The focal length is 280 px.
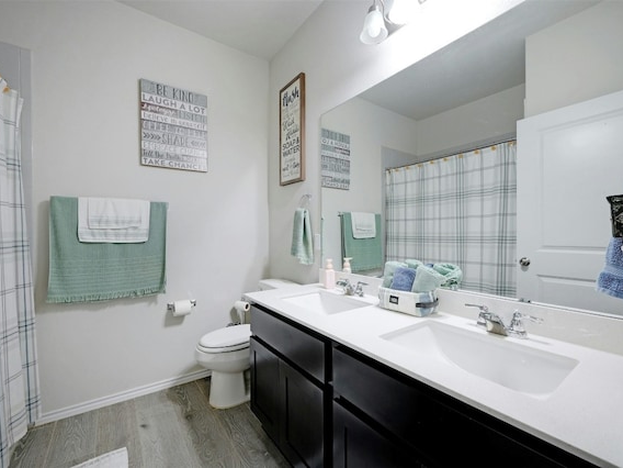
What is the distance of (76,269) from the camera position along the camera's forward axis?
171 centimetres

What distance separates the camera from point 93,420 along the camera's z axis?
171 centimetres

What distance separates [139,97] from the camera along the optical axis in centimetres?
193

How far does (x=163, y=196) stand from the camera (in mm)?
2033

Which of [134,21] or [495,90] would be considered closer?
[495,90]

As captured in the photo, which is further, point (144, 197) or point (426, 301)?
point (144, 197)

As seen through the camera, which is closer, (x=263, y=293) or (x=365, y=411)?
(x=365, y=411)

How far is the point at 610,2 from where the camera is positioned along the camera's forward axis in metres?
0.80

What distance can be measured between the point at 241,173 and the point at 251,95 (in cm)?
69

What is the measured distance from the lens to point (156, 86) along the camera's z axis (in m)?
1.99

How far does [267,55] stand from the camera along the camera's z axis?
7.91ft

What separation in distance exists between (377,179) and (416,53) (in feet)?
1.97

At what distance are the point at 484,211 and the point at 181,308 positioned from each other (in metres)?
1.97

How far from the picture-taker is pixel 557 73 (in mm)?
896

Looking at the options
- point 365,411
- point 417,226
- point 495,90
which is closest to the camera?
point 365,411

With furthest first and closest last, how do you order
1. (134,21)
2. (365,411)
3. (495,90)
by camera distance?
1. (134,21)
2. (495,90)
3. (365,411)

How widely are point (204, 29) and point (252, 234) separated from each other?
5.26ft

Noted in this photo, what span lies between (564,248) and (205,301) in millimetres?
2150

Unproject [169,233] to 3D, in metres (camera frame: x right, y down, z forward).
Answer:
(-1.05, 0.00, 2.05)

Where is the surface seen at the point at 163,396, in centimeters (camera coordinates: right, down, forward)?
(-104, 114, 196)

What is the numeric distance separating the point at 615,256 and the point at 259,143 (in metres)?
2.30

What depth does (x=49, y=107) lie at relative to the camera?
1676mm

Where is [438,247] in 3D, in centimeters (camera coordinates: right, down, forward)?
(57, 6, 126)
